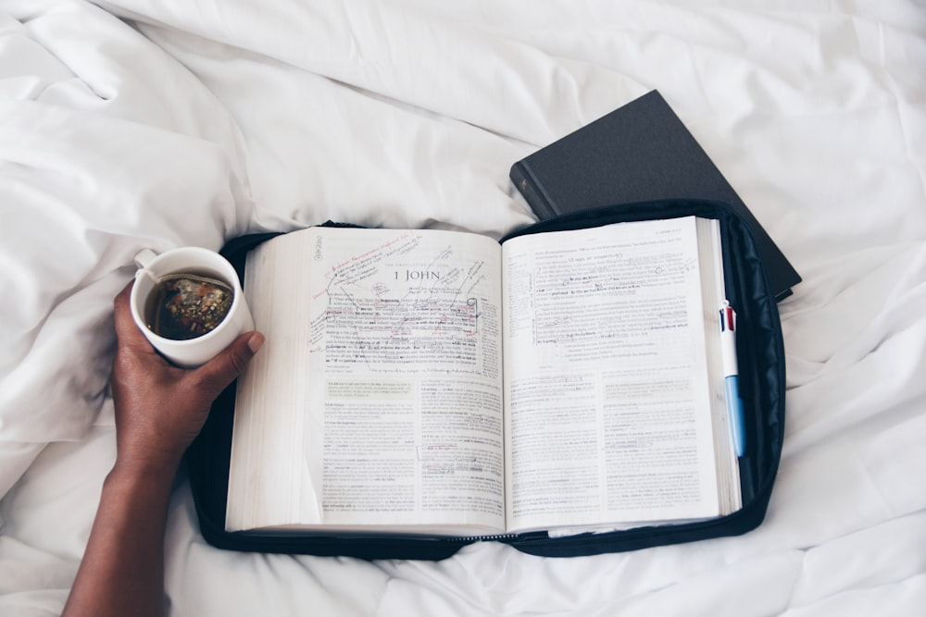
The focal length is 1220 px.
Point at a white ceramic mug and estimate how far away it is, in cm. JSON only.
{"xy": [198, 266], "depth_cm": 102.8}
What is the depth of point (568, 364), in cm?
107.0
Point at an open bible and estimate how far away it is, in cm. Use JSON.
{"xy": [484, 383], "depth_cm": 106.8}
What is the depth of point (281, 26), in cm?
115.9
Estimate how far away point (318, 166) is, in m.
1.170
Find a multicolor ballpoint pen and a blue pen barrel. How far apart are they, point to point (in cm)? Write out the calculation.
Multicolor ballpoint pen: at (732, 377), depth ≈ 103.8 cm
Blue pen barrel: at (736, 414), depth ≈ 103.1 cm
Gap in the image plane ≈ 3.1 cm
Depth gap = 103.8 - 103.1 = 0.7 cm
Total distance = √(gap in the image plane² + depth gap²) = √(3.1² + 0.7²) = 3.2 cm
